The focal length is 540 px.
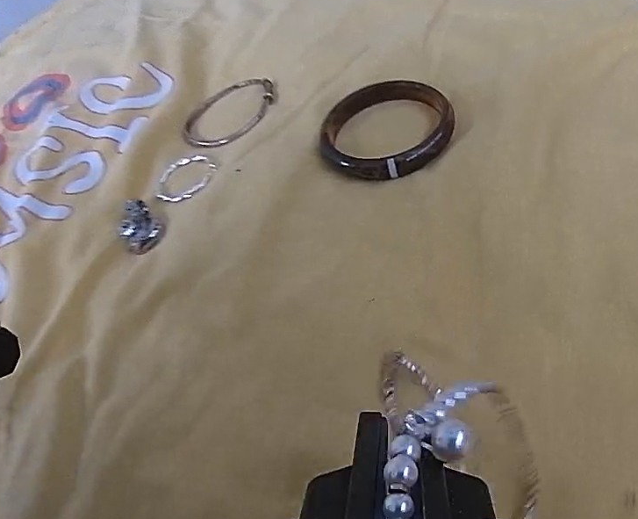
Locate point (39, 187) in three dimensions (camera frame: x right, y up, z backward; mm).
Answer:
(-202, 53, -350)

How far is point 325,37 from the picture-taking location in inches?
14.97

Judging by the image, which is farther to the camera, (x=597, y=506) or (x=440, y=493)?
(x=597, y=506)

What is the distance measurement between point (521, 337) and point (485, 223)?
0.061 metres

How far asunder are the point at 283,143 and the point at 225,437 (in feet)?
0.583

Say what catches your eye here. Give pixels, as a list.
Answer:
- thin gold hoop [228, 112]
- dark brown bangle [389, 127]
- twisted silver ring [187, 178]

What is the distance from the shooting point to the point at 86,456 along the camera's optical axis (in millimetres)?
207

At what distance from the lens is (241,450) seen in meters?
0.194

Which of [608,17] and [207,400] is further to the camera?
[608,17]

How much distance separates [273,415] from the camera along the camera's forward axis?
201mm

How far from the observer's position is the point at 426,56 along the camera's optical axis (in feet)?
1.073

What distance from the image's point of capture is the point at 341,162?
0.913ft

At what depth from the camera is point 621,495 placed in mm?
144

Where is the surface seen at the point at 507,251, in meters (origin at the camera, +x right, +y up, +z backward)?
(0.080, 0.004, -0.221)

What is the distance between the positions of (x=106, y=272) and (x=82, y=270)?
1.9 cm

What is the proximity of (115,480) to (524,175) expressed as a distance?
9.02 inches

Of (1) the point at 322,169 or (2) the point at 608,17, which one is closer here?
(1) the point at 322,169

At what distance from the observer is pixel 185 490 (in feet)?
0.617
